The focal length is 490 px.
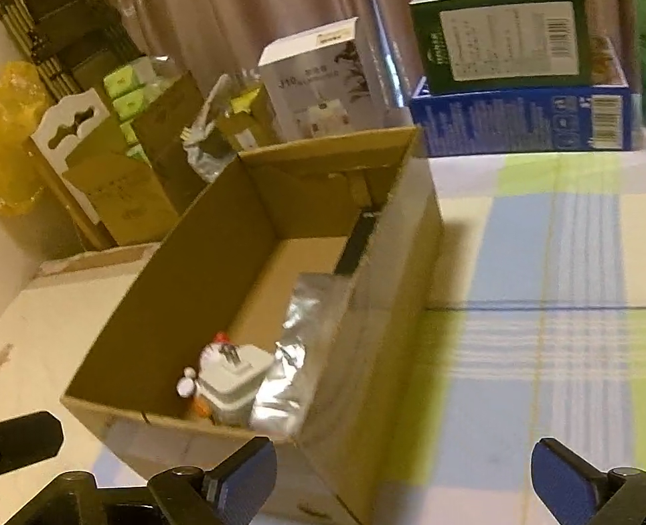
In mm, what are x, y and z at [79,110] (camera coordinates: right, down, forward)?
(-795, -503, 1430)

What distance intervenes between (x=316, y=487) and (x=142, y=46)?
199.8 centimetres

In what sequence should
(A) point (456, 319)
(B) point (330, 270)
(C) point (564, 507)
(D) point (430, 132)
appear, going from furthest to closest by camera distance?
(D) point (430, 132)
(B) point (330, 270)
(A) point (456, 319)
(C) point (564, 507)

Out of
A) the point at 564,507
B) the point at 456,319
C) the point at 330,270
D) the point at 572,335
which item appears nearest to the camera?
the point at 564,507

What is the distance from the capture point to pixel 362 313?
0.31 meters

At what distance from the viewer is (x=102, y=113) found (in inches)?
58.80

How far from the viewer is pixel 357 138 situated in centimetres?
47.5

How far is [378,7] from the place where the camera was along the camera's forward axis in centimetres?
145.0

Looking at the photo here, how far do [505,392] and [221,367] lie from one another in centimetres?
22.5

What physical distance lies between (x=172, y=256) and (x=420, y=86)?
15.22 inches

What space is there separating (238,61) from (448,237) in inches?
58.26

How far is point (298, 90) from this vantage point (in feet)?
2.10

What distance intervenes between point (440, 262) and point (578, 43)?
29.7cm

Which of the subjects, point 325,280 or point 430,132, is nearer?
point 325,280

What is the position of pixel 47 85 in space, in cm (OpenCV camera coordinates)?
(-97.0, -63.0, 147.1)

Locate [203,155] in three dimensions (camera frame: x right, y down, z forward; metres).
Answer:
(-0.311, -0.277, 1.251)

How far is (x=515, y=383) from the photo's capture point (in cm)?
35.4

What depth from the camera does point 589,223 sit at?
0.46 metres

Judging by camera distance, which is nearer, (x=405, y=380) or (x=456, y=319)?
(x=405, y=380)

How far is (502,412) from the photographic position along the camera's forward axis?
339 millimetres

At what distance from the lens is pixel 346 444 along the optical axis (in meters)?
0.28

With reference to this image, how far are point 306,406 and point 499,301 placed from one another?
9.69 inches

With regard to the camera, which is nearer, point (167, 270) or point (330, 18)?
point (167, 270)
